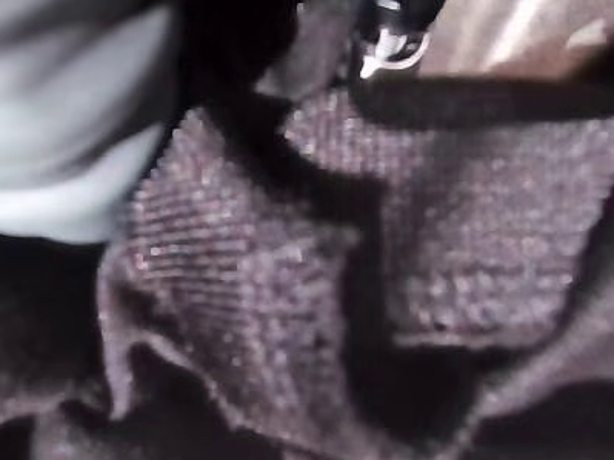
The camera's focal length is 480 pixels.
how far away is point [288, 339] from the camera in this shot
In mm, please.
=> 62 mm
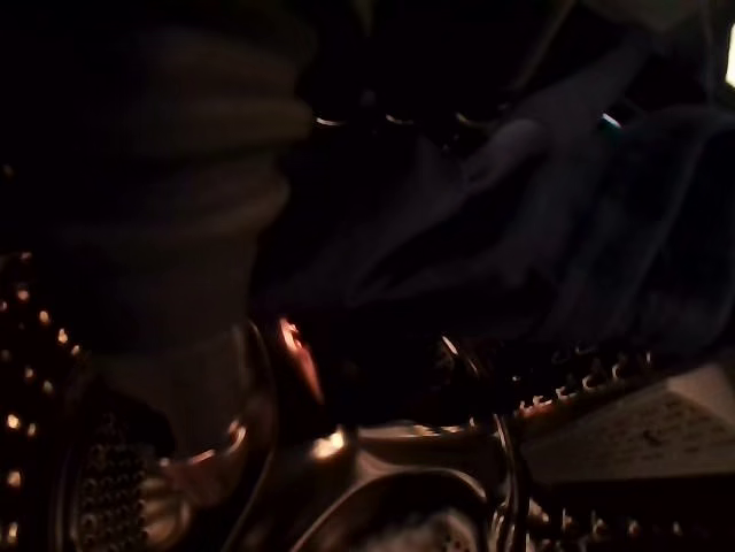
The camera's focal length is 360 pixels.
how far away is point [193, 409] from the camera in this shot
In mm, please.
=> 99 mm
